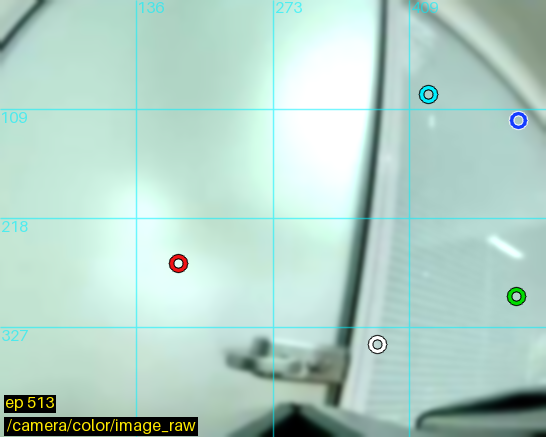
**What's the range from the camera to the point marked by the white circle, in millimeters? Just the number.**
449

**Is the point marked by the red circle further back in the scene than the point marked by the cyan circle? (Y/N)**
N.

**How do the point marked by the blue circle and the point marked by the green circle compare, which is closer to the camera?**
point marked by the green circle

